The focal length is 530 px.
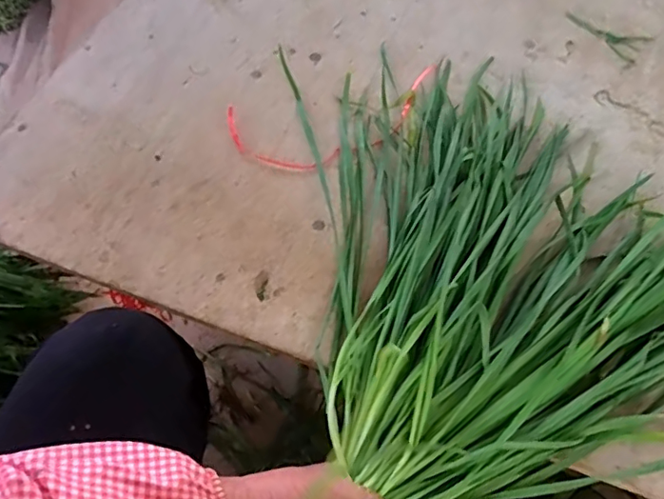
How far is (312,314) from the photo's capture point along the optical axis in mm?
436

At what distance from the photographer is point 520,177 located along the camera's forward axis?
0.496m

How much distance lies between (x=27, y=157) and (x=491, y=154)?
1.429ft

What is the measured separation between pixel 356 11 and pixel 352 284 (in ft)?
1.165

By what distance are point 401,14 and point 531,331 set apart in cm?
41.4

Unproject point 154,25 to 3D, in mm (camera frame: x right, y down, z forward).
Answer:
(-193, -244, 578)

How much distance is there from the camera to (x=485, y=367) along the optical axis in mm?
375

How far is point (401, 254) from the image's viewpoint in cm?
42.8

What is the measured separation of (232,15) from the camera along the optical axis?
0.602 m

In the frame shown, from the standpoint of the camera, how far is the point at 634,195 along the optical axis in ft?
1.619

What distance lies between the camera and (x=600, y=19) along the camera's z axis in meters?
0.633

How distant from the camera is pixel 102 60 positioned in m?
0.557

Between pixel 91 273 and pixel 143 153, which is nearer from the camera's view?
pixel 91 273

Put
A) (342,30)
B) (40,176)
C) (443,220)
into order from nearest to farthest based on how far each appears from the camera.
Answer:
(443,220) < (40,176) < (342,30)

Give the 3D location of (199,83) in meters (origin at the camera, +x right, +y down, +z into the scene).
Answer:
(-0.137, -0.172, 0.550)

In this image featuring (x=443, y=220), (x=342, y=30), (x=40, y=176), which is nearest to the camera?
(x=443, y=220)

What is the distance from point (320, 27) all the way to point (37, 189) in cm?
34.4

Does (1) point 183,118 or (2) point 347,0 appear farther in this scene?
(2) point 347,0

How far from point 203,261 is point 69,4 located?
3.232 feet

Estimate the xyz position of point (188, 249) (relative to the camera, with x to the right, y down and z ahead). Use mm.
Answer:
(-124, 0, 459)

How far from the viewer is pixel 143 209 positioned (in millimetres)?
474

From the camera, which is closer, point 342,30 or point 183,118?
point 183,118

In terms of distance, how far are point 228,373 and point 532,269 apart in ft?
1.641
